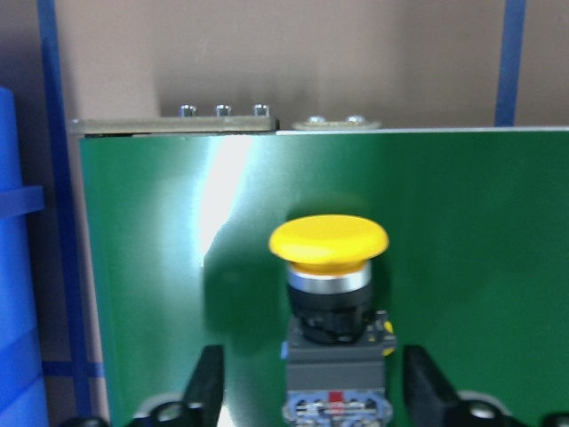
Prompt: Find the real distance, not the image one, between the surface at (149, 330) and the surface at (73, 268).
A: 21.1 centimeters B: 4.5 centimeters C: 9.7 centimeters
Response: C

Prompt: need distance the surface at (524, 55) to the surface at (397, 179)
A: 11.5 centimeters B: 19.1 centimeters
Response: A

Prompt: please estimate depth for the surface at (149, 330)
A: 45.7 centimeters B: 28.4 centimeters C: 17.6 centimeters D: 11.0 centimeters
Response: C

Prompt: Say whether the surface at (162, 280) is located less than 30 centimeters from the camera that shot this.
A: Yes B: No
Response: A

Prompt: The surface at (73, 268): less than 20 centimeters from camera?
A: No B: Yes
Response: A

